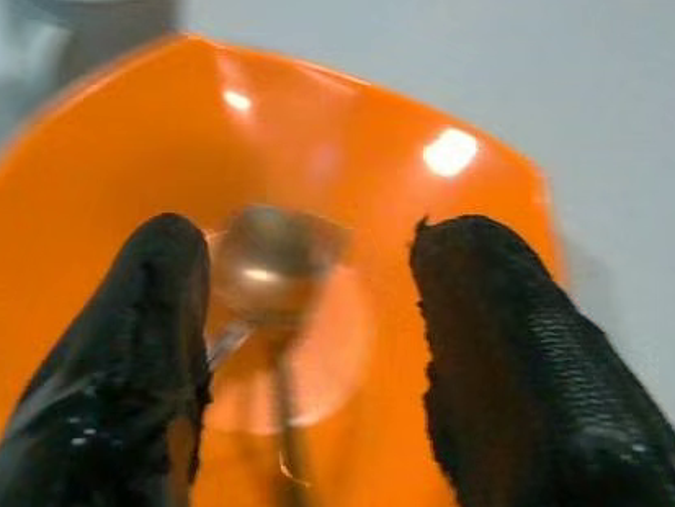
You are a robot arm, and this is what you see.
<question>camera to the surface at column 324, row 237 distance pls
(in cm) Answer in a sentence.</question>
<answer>Seen from the camera, the surface at column 324, row 237 lies at a depth of 25.5 centimetres.</answer>
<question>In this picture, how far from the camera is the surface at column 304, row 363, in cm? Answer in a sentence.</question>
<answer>In this image, the depth of the surface at column 304, row 363 is roughly 23.6 centimetres.</answer>
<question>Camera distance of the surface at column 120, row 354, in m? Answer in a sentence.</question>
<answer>The estimated depth of the surface at column 120, row 354 from the camera is 0.065 metres.</answer>
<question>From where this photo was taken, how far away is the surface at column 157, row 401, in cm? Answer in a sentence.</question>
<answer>The estimated depth of the surface at column 157, row 401 from the camera is 6.5 centimetres.</answer>
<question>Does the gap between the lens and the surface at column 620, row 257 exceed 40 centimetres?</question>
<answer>nope</answer>
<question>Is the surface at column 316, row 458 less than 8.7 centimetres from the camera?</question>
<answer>nope</answer>
